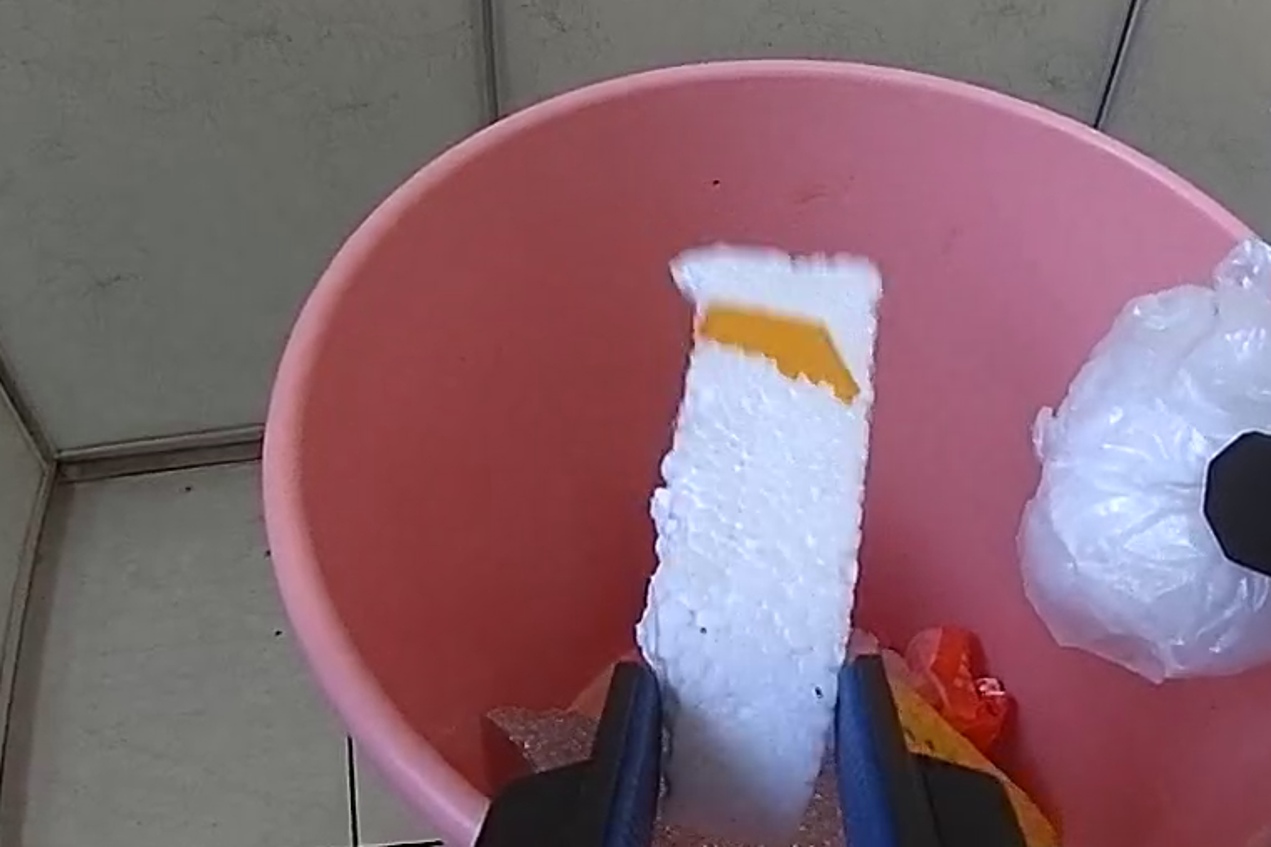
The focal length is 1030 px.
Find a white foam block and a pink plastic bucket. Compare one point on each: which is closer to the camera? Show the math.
White foam block: at (757, 510), depth ≈ 13.3 cm
Pink plastic bucket: at (478, 375), depth ≈ 23.9 cm
Compare the depths: 13.3 < 23.9
Answer: white foam block
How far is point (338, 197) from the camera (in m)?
0.567
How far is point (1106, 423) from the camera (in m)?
0.150
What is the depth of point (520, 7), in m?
0.506
